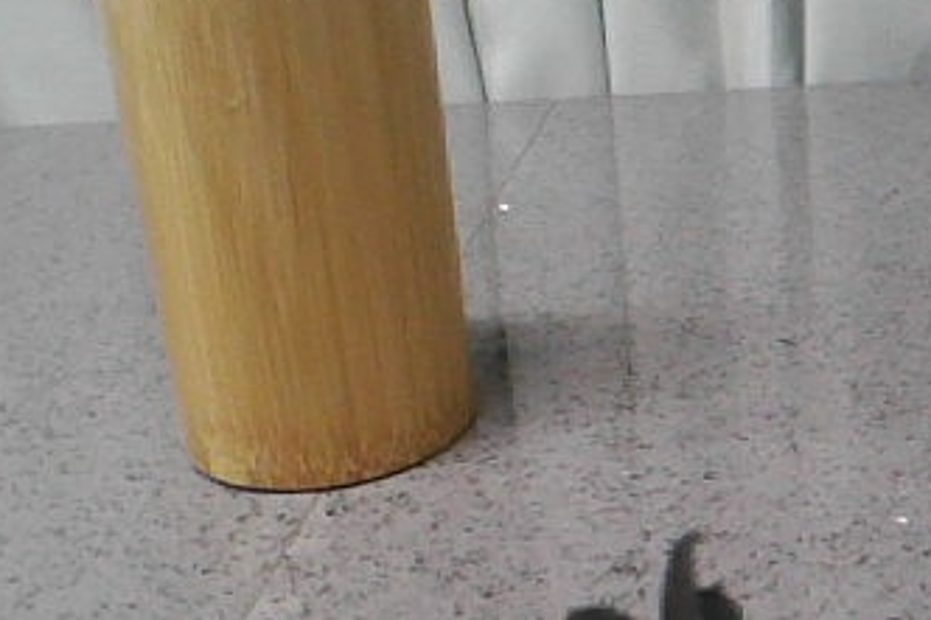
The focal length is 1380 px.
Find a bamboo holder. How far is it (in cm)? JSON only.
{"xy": [293, 211], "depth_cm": 33.3}
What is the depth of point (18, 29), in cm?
78.8
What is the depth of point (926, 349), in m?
0.416
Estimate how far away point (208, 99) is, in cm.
32.3
